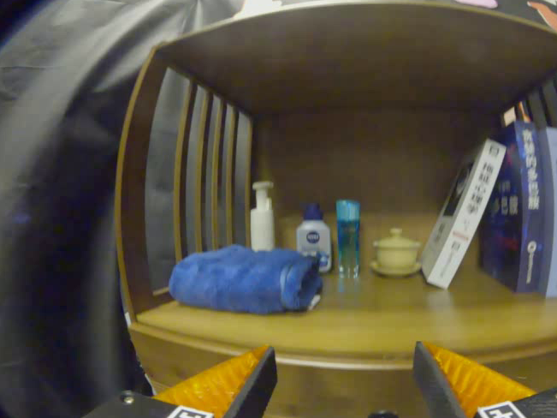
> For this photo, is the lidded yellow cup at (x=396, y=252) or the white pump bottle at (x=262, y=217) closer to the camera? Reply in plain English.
Should be the lidded yellow cup.
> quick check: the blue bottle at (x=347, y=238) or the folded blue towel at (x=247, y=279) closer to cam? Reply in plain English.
The folded blue towel sits closer.
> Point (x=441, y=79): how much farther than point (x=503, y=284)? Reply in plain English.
Just about 5.9 centimetres.
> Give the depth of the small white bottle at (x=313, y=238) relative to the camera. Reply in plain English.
Somewhere near 47.7 centimetres.
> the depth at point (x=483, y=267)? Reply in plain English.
Roughly 38.6 centimetres.
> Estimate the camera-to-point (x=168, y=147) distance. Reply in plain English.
Estimated at 69.2 centimetres.
